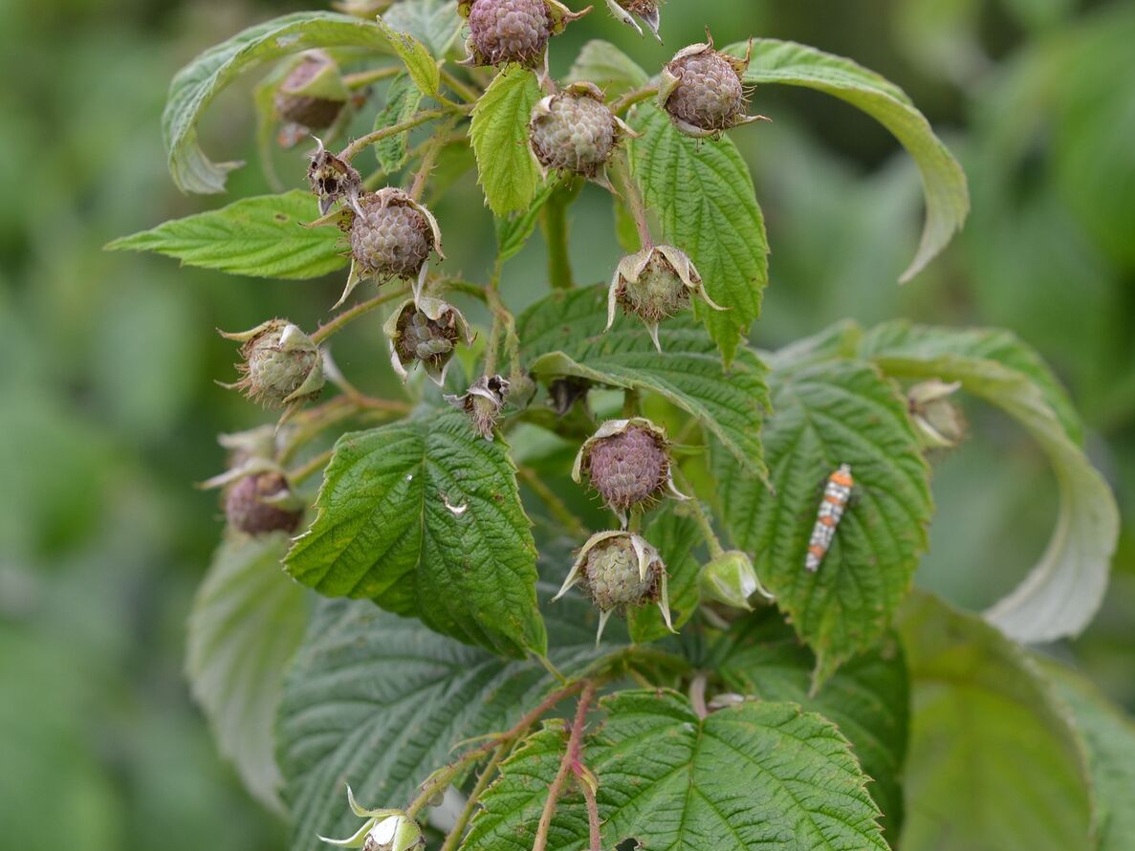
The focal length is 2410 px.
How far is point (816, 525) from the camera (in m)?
0.322
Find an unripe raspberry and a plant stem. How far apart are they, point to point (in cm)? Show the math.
Unripe raspberry: pixel (706, 91), depth ~ 28.8 cm
Plant stem: pixel (560, 779), depth ~ 28.8 cm
Gap in the image plane ~ 8.4 cm
Depth gap = 28.8 - 28.8 = 0.0 cm
Straight-line distance = sqrt(gap in the image plane**2 + depth gap**2) = sqrt(8.4**2 + 0.0**2) = 8.4 cm
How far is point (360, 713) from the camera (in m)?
0.333
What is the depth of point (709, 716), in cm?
30.9
